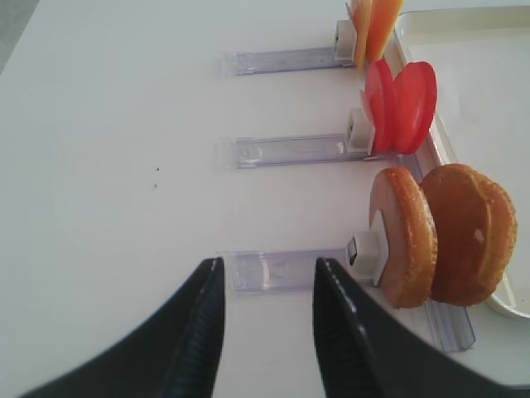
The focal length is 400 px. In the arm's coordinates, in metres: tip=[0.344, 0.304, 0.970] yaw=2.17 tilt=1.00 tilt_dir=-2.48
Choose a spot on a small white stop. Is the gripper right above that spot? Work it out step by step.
Small white stop: at (368, 254)
Spot straight below the gripper: (294, 390)
Error right in the image ~ 0.058 m
Error up in the image ~ 0.079 m
Image right, in the arm's axes = (cos(yaw), sin(yaw)) = (cos(2.17), sin(2.17)) = (-0.564, 0.826)
Image up, in the arm's axes = (-sin(yaw), cos(yaw)) = (-0.826, -0.564)
Move = error right * image right + error up * image up = 0.058 * (-0.564, 0.826) + 0.079 * (-0.826, -0.564) = (-0.098, 0.003) m
New position = tip + move = (0.344, 0.304) + (-0.098, 0.003) = (0.246, 0.307) m
Length of the move = sqrt((-0.098)**2 + 0.003**2) = 0.098 m
Lined up (within 0.02 m)? 0.098 >= 0.02, so no
